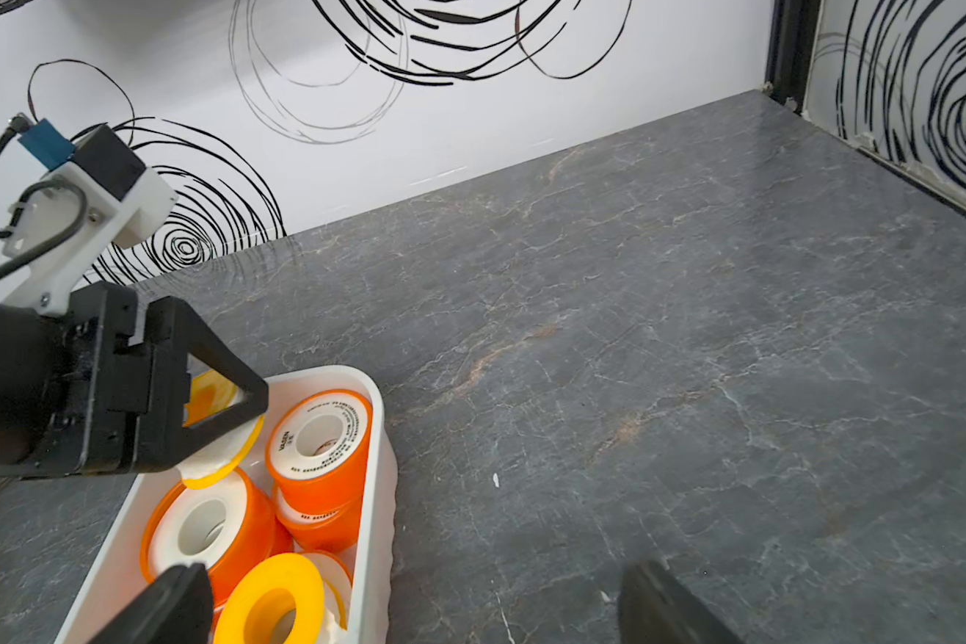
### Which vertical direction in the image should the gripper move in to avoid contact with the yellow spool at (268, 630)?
up

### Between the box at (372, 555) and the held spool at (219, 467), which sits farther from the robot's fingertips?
held spool

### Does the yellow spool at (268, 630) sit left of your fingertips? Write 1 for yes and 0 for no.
1

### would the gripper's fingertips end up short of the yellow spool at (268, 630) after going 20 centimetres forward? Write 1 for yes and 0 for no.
0

